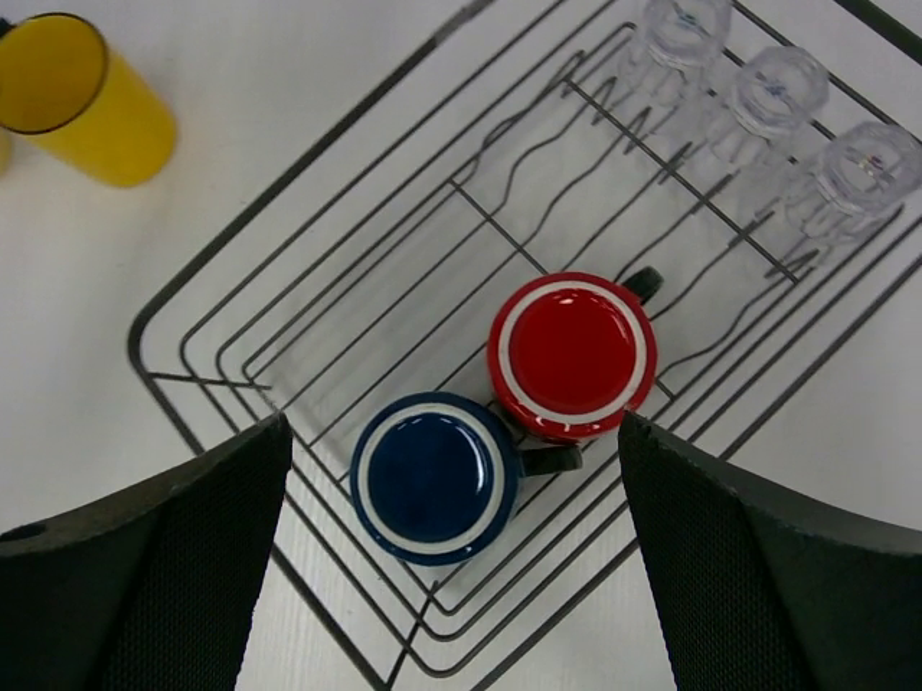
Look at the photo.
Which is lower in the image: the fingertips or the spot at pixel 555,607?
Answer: the spot at pixel 555,607
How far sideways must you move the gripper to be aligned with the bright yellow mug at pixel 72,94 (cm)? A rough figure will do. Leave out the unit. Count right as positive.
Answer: -28
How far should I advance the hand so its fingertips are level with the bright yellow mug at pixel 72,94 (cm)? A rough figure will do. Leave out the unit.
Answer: 34
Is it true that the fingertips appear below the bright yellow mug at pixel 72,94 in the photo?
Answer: yes
